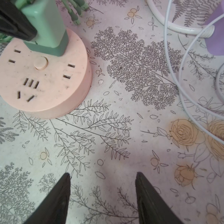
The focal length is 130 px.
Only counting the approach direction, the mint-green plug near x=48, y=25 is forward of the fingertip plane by 52 mm.
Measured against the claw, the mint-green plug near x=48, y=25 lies left.
